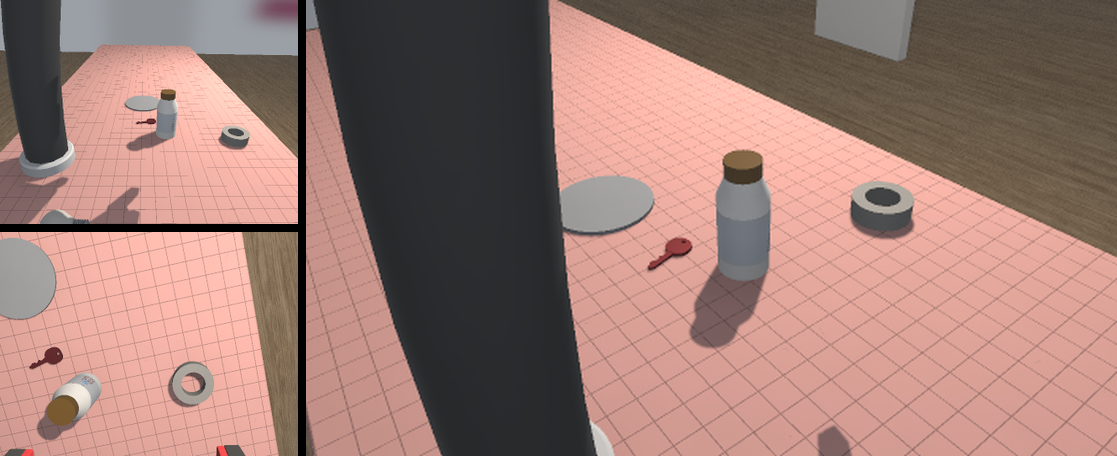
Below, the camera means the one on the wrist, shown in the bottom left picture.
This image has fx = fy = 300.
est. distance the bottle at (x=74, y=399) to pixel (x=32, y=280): 17.3 cm
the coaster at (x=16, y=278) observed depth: 39.8 cm
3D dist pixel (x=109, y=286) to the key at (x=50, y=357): 12.5 cm
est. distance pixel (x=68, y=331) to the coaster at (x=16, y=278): 9.2 cm
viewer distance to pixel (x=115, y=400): 41.3 cm
